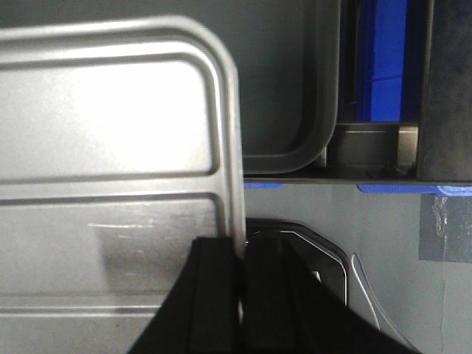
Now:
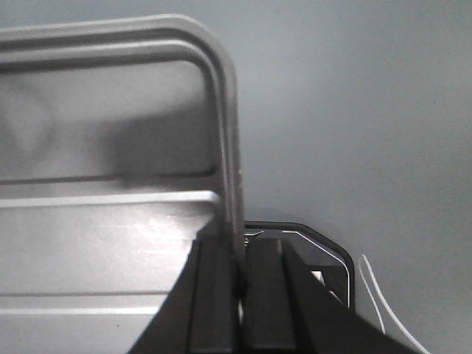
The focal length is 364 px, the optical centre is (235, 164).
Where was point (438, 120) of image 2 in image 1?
hidden
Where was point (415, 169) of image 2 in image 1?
hidden
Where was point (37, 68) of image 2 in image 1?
[38, 68]
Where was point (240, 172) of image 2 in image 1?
moved
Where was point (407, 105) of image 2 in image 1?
hidden
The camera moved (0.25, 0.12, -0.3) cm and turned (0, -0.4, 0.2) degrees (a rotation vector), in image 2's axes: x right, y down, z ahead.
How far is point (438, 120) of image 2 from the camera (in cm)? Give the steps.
Same point in image 1: hidden, so can't triangulate
Depth by eye ≈ 93.6 cm
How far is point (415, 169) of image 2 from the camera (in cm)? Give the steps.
Same point in image 1: hidden, so can't triangulate
Depth by eye ≈ 92.9 cm
